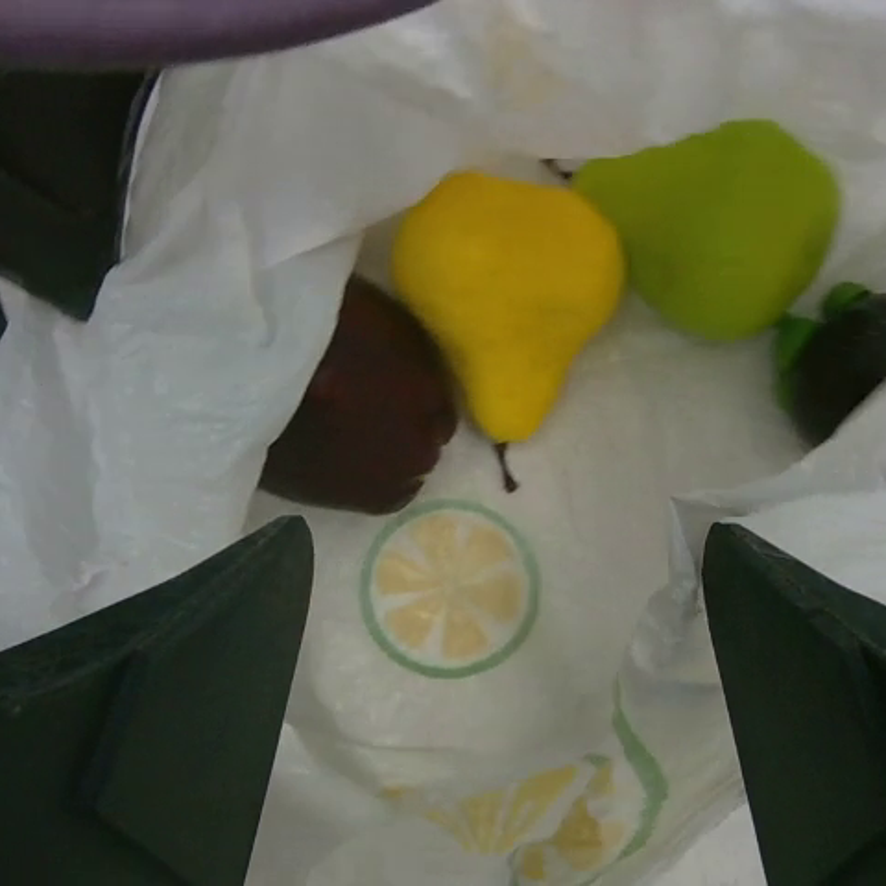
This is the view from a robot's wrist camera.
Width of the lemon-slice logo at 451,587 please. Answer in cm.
6.4

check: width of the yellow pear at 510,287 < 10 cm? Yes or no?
Yes.

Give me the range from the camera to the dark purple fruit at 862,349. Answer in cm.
27.1

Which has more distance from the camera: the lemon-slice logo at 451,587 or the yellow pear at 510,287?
lemon-slice logo

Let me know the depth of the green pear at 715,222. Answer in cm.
25.9

